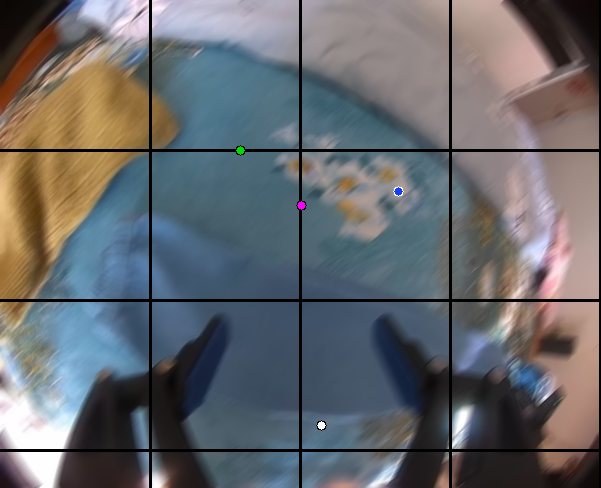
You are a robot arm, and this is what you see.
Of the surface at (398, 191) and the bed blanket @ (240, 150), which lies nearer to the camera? In the comparison between the surface at (398, 191) and the bed blanket @ (240, 150), the closer to the camera is the bed blanket @ (240, 150).
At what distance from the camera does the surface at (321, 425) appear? Relative to the camera, the surface at (321, 425) sits at a depth of 23.8 centimeters.
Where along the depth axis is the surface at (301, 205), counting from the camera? The photo places the surface at (301, 205) at a depth of 25.9 centimeters.
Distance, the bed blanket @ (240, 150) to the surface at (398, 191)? Between the bed blanket @ (240, 150) and the surface at (398, 191), the distance is 22.5 centimeters.
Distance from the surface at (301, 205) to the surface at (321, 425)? The surface at (321, 425) and the surface at (301, 205) sit about 27.8 centimeters from each other.
